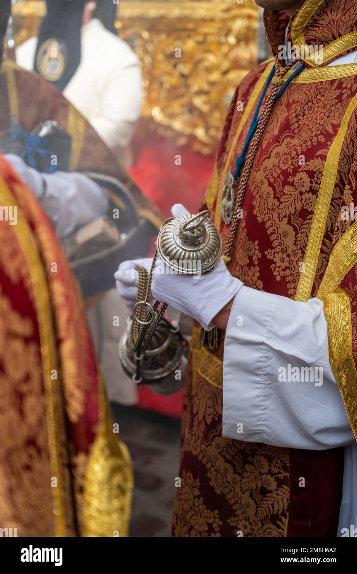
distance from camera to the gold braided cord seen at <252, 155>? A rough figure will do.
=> 137 cm
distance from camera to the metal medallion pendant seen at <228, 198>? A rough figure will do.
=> 141 cm
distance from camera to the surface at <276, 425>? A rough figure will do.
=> 124 cm
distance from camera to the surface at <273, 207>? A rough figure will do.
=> 132 cm
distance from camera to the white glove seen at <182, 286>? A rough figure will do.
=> 122 cm
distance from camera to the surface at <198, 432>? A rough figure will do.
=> 142 cm
